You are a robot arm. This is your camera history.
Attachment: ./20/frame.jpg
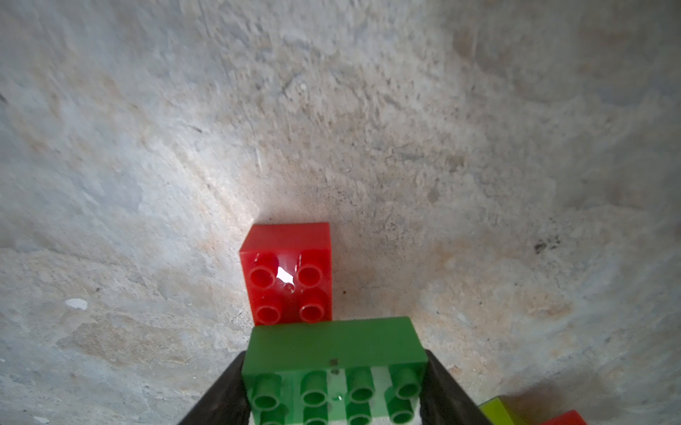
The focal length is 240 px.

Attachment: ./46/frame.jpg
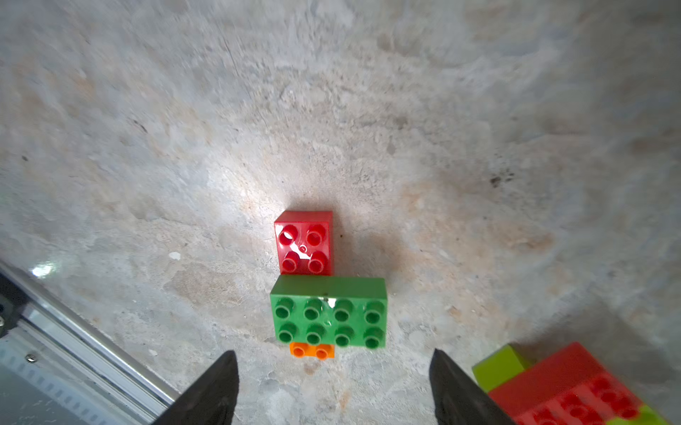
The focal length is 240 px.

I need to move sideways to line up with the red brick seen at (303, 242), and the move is 1.7 cm left.
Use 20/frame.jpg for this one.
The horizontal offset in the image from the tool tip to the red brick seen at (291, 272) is 1.4 cm left.
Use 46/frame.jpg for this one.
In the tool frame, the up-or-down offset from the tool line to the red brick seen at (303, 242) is 1.8 cm up.
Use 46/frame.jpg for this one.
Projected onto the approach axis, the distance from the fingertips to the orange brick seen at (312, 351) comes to 3.7 cm.
